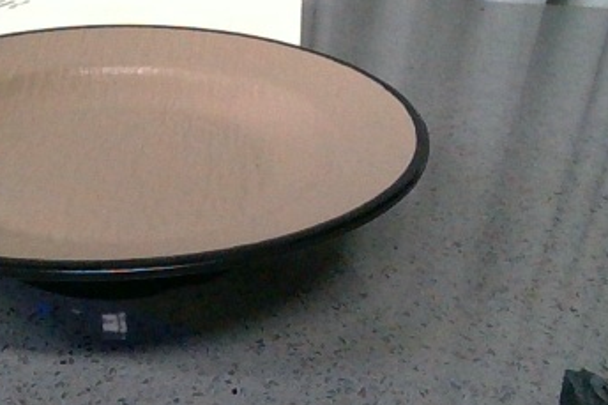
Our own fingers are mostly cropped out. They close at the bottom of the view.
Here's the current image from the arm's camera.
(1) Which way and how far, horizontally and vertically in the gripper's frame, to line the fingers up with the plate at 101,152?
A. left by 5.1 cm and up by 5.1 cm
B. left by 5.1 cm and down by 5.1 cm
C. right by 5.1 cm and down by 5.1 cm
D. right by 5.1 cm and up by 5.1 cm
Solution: B
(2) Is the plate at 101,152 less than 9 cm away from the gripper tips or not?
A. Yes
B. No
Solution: B
